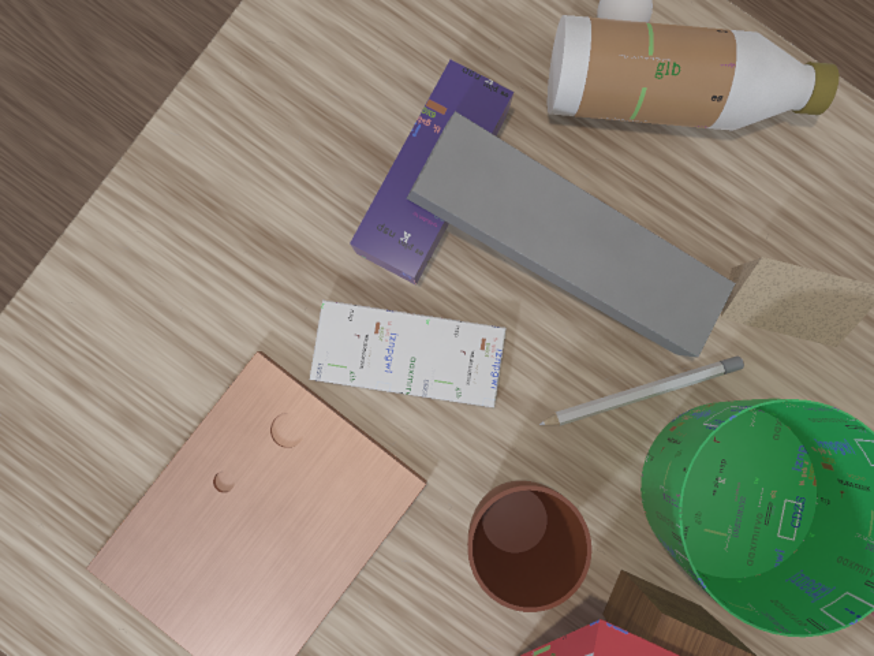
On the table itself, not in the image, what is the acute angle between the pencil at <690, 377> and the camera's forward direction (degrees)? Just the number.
74
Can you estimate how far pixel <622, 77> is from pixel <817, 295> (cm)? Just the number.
18
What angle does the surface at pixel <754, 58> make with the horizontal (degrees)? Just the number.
2
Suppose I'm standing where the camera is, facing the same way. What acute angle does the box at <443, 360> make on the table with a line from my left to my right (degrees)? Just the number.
9
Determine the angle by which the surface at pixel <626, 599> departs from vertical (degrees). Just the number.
0
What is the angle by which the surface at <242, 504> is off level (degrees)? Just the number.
0
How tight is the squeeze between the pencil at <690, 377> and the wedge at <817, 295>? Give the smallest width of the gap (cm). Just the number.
2
